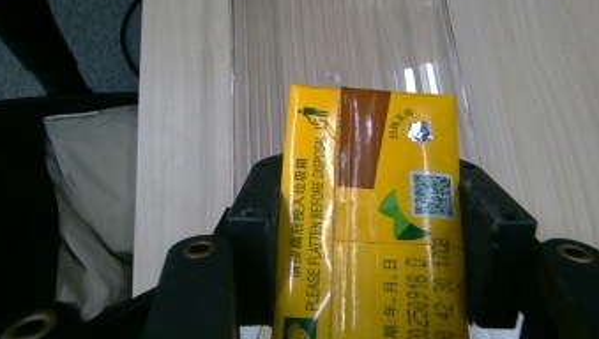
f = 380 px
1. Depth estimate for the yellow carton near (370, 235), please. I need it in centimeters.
7.0 cm
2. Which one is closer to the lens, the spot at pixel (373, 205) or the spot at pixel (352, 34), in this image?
The spot at pixel (373, 205)
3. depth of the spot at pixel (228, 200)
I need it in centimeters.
30.2 cm
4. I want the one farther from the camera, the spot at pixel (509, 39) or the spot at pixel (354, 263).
The spot at pixel (509, 39)
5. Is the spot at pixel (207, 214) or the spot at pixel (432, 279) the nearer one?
The spot at pixel (432, 279)
